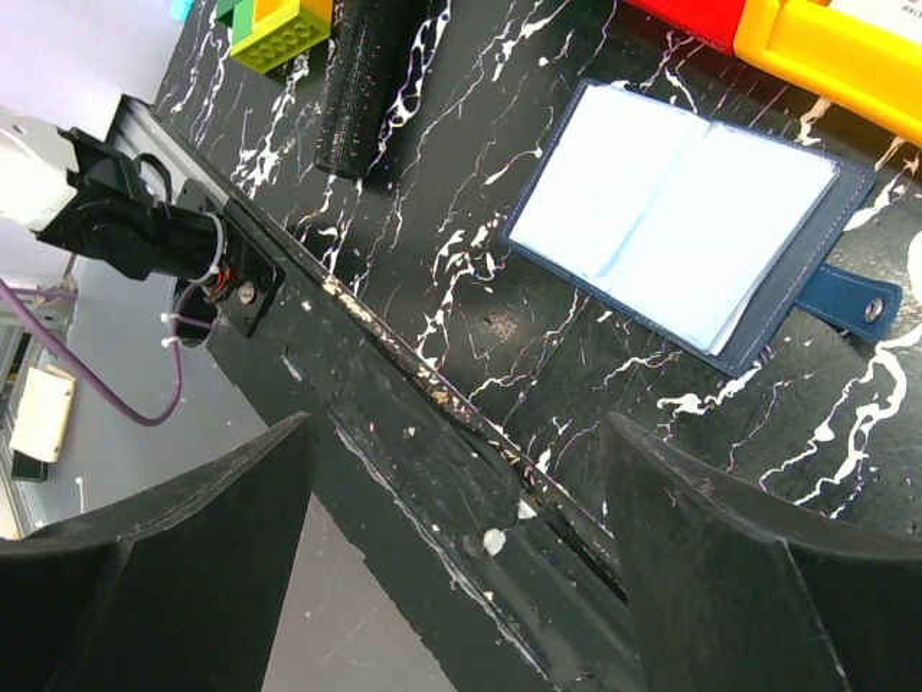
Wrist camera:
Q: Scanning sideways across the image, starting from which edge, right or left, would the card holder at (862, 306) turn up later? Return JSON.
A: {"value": "left"}
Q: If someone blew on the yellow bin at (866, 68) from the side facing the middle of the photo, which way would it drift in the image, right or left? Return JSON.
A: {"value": "right"}
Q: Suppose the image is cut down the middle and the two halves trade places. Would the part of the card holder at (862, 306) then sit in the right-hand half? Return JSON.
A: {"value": "no"}
